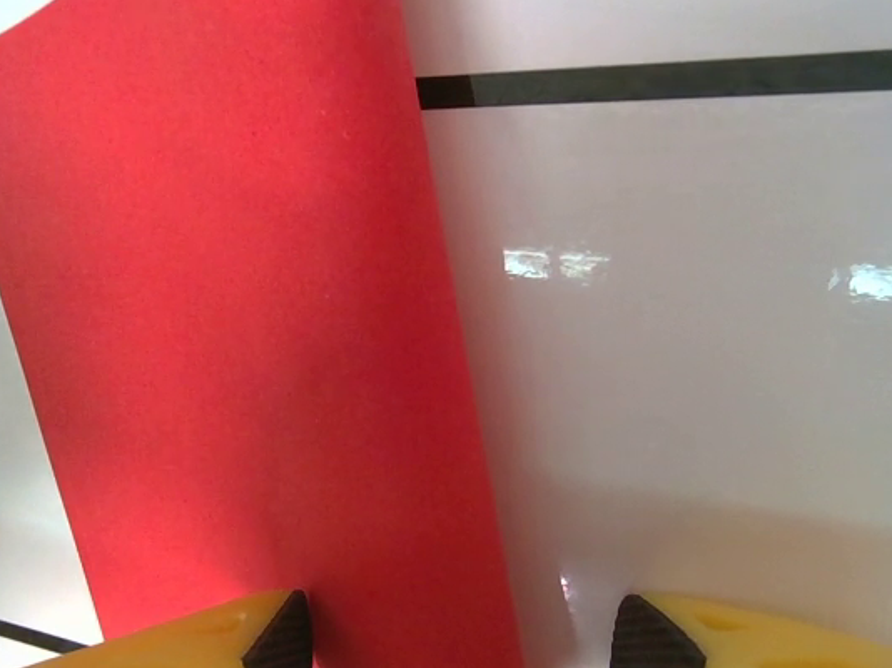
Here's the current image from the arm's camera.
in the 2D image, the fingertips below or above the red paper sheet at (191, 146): below
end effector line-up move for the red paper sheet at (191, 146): left 40 millimetres, up 60 millimetres
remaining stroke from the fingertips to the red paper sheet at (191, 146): 30 millimetres
